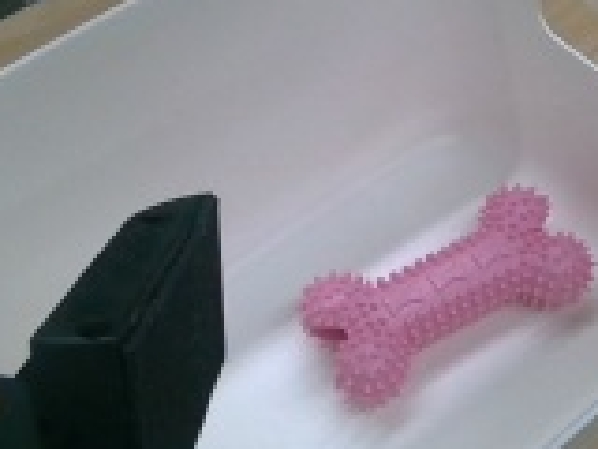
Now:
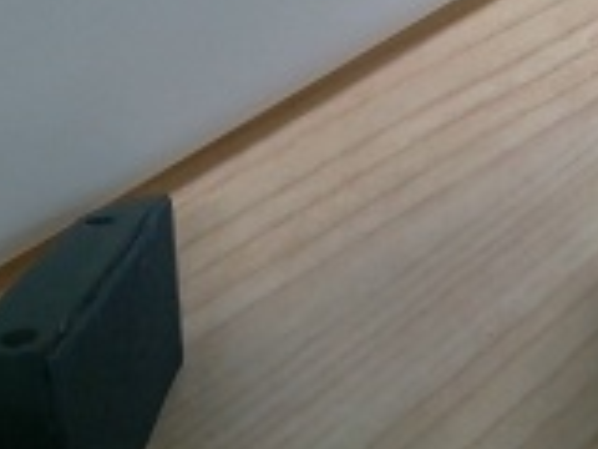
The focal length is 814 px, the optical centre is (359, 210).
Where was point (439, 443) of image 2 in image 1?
out of view
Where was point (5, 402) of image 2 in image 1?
on the gripper
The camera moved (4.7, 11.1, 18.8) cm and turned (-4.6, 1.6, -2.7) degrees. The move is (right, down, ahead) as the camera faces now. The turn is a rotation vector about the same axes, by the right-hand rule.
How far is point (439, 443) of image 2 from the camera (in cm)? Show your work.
In image 1: out of view, so can't triangulate
Estimated depth ≈ 10.2 cm
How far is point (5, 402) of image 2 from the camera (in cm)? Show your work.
In image 1: it moves with the camera, so can't triangulate
Estimated depth ≈ 6.2 cm
